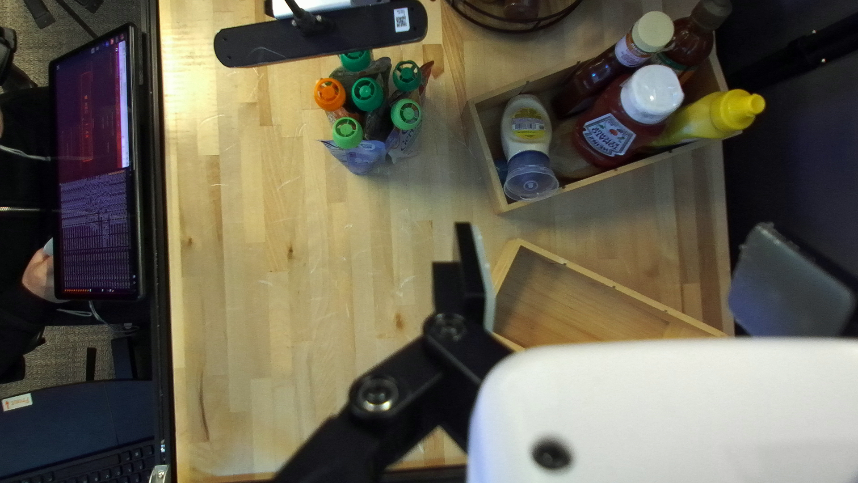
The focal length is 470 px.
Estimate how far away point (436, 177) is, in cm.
64.0
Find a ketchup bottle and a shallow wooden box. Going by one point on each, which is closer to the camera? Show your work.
Ketchup bottle: pixel (621, 124), depth ≈ 49.4 cm
Shallow wooden box: pixel (484, 108), depth ≈ 60.9 cm
Comparison: 49.4 < 60.9
Closer to the camera: ketchup bottle
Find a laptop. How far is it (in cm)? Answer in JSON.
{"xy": [87, 431], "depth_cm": 80.7}
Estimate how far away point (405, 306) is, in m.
0.634
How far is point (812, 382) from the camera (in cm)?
7.3
